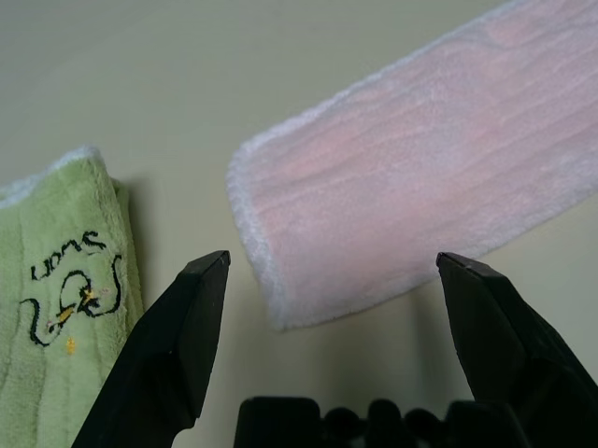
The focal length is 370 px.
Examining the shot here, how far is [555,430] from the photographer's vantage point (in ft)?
0.224

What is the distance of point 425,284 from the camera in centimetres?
16.2

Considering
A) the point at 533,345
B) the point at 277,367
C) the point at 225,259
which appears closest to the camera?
the point at 533,345

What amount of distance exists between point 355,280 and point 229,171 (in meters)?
0.104

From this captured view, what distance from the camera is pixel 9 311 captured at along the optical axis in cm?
15.9

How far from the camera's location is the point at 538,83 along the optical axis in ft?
0.628

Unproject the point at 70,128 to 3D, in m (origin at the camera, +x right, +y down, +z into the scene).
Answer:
(-0.179, -0.077, 0.282)

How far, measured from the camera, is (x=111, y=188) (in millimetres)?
188

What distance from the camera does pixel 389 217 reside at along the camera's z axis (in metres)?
0.182

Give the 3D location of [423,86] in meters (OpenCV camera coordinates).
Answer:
(0.072, -0.082, 0.214)

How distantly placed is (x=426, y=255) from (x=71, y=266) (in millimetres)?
163

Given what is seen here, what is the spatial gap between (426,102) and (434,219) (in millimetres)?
74

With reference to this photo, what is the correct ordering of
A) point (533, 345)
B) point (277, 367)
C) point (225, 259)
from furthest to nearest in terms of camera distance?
point (277, 367) → point (225, 259) → point (533, 345)

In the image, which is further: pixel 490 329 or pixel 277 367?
pixel 277 367

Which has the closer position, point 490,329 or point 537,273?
point 490,329

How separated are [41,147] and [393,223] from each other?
270 mm

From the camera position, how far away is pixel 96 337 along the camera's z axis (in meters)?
0.149

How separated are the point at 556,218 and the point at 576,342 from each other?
0.053m

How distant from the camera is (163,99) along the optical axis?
10.70 inches

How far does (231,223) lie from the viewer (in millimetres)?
203

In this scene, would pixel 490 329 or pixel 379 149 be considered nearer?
pixel 490 329

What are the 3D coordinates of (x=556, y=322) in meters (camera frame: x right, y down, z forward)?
(0.099, 0.037, 0.142)

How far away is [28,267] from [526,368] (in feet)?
0.664
